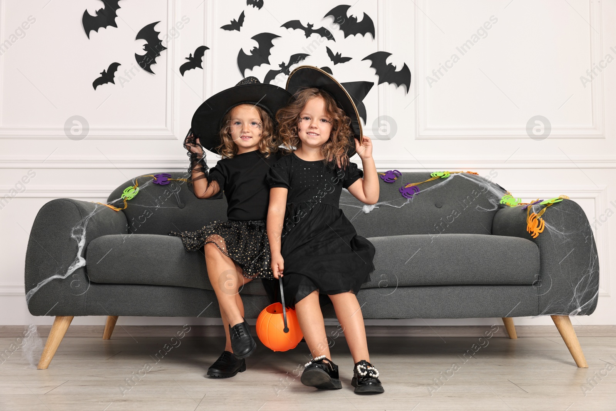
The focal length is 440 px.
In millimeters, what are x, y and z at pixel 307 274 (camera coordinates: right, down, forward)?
(-2, 210, 1357)

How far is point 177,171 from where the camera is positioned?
7.53ft

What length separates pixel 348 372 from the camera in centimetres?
146

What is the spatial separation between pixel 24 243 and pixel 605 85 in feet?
10.3

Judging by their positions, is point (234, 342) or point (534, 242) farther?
point (534, 242)

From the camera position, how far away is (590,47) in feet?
7.72

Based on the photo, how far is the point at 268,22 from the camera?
2354 mm

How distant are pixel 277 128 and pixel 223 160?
9.2 inches

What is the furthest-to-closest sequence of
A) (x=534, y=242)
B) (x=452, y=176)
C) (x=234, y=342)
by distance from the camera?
(x=452, y=176) > (x=534, y=242) > (x=234, y=342)

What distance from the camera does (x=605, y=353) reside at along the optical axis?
177cm

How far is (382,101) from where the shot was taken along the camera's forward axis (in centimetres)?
235

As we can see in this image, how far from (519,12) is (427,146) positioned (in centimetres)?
87

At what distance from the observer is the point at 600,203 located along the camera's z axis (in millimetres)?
2316

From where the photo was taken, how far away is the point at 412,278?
1.50 meters

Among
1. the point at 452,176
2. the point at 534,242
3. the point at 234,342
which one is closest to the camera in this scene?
the point at 234,342

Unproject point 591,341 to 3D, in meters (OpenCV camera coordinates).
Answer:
(1.32, 0.63, 2.07)

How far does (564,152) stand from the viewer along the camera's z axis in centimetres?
234

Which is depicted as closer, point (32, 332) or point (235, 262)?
point (235, 262)

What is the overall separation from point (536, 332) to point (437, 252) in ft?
3.72

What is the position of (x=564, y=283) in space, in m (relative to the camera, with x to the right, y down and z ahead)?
(0.88, 0.27, 1.52)

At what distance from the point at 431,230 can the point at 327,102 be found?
901mm

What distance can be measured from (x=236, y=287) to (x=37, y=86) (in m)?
1.76

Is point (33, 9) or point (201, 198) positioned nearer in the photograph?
point (201, 198)
